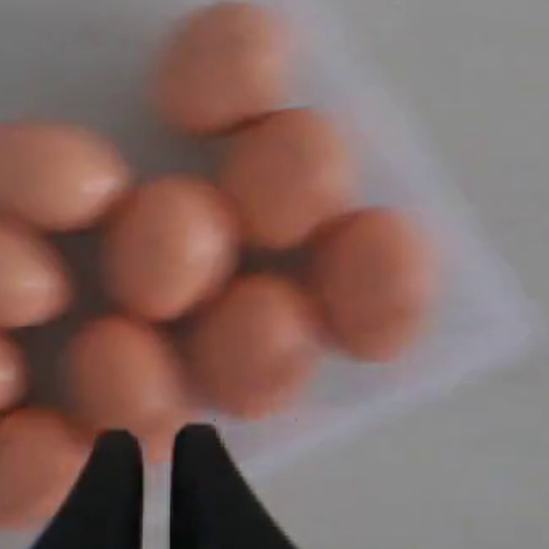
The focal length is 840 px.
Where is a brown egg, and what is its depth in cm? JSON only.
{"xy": [50, 172], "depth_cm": 29.5}
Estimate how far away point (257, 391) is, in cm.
29.3
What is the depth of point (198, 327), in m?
0.30
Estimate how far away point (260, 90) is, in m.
0.30
